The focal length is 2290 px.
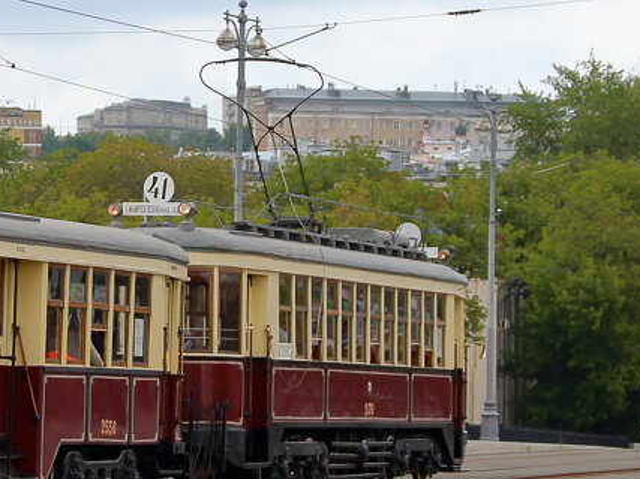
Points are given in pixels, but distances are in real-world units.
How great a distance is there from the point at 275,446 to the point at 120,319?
421 centimetres

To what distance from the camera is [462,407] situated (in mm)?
34139

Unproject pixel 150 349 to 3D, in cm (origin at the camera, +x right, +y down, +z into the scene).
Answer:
(-187, 122, 2539)

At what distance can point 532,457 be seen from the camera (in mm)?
51905

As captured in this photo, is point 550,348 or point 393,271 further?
point 550,348

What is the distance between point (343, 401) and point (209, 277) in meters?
3.39

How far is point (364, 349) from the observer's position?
102 feet

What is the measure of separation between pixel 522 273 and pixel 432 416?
44119 mm

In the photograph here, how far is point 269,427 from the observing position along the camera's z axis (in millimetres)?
28098

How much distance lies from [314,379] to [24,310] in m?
7.08

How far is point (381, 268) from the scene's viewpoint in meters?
31.6

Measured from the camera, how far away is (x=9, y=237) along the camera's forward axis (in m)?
22.4

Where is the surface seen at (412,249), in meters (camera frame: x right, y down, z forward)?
(1.40, 0.15, 34.48)

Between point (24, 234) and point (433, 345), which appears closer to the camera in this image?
point (24, 234)

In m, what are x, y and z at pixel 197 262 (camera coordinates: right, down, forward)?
(-1.48, 0.28, 27.65)

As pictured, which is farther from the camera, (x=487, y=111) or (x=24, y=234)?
(x=487, y=111)

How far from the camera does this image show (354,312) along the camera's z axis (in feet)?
101

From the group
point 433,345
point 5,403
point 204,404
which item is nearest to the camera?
point 5,403

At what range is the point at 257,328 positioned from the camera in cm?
2803

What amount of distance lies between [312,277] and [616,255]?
48249 millimetres

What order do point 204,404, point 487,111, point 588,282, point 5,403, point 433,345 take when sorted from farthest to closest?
point 588,282
point 487,111
point 433,345
point 204,404
point 5,403

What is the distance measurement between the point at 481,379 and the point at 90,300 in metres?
55.3

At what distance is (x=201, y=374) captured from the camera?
27337mm
